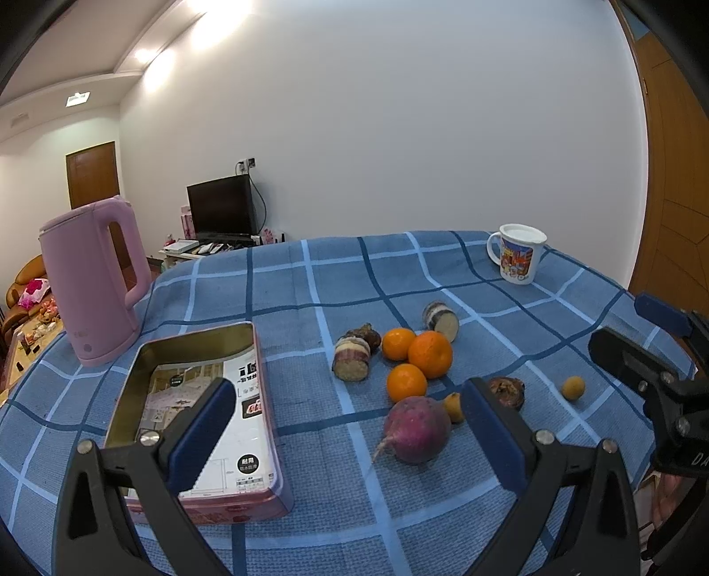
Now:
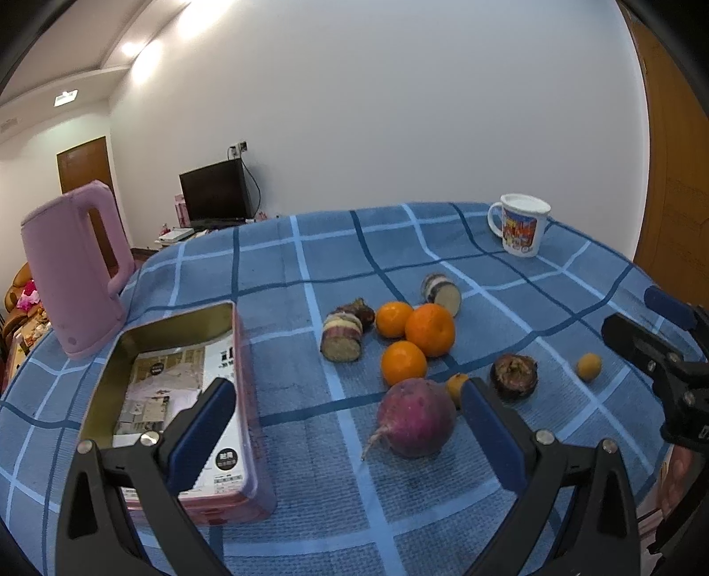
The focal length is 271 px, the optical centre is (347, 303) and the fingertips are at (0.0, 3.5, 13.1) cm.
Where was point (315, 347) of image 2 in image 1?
[326, 367]
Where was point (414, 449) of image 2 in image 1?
[415, 457]
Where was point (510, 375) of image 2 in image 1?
[499, 395]
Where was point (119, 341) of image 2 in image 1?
[139, 353]
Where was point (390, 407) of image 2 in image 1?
[395, 420]
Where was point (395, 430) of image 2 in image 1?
[399, 439]
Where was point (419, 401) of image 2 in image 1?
[420, 415]
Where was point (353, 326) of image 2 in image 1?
[362, 349]
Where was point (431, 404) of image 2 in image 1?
[430, 418]
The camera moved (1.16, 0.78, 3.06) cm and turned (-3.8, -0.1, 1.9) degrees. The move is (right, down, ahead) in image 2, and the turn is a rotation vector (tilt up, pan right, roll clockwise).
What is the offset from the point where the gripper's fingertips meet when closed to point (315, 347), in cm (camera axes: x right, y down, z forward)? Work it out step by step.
In image 1: (326, 367)
Lens distortion: small
Corrected for the turn = (326, 367) rotated by (3.8, 0.1, -1.9) degrees = (329, 349)
Parallax in x = 329 − 315 = 14 px
Pixels from centre = 329 − 347 = -18 px
Depth = (focal length × move right − pixels from centre × move ahead) / parallax = (271 × 1.16 − (-18) × 3.06) / 14 = (314.36 − (-55.08)) / 14 = 369.44 / 14 = 26.4 cm
Right of the camera = (x − centre x) × depth / focal length = (315 − 347) × 26.4 / 271 = -3.1 cm
Down from the camera = (y − centre y) × depth / focal length = (347 − 303) × 26.4 / 271 = 4.3 cm
Offset = (right, down, depth) − fingertips = (-3.1, 4.3, 26.4) − (0.0, 3.5, 13.1) = (-3.1, 0.8, 13.3) cm
Would the fingertips close on that exact spot? no
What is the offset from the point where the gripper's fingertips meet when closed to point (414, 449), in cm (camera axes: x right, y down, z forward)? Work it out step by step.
In image 1: (415, 457)
Lens distortion: too large to triangulate
Estimated depth ≈ 13.7 cm
Right of the camera ≈ 3.9 cm
Down from the camera ≈ 8.5 cm
Offset = (right, down, depth) − fingertips = (3.9, 8.5, 13.7) − (0.0, 3.5, 13.1) = (3.9, 5.0, 0.6) cm
Would the fingertips close on that exact spot? no
